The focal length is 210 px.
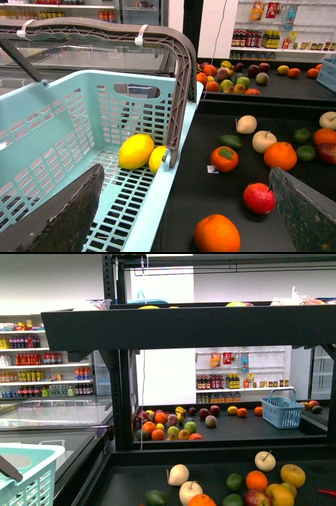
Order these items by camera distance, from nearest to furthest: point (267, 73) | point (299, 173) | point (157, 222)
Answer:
1. point (157, 222)
2. point (299, 173)
3. point (267, 73)

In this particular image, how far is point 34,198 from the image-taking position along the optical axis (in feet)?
1.174

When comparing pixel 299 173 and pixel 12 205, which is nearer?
pixel 12 205

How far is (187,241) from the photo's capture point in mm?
492

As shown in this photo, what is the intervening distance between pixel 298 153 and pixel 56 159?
2.532ft

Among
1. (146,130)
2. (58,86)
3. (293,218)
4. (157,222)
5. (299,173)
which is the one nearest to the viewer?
(293,218)

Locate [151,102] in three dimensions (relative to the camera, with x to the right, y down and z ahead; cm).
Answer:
(-3.4, -5.5, 44.8)

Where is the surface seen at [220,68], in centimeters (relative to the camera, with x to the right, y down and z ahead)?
(37.9, -42.1, 149.3)

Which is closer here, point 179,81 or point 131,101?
point 179,81

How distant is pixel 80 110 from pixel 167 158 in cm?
31.9

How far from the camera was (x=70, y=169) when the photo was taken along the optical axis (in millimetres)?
435

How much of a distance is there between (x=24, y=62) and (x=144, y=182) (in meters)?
0.298

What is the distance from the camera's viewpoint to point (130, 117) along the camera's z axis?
18.71 inches

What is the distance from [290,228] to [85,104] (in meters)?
0.459

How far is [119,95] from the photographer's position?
46.1 cm

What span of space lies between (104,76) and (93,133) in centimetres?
14.2

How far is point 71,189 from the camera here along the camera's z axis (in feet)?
0.256

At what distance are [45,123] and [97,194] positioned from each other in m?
0.335

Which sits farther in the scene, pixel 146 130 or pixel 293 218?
pixel 146 130

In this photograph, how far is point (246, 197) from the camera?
0.555 metres

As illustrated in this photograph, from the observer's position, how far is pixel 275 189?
0.097 m

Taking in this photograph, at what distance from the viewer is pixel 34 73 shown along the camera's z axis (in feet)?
1.133

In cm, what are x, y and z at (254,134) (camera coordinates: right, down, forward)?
(37.0, 2.9, 89.2)
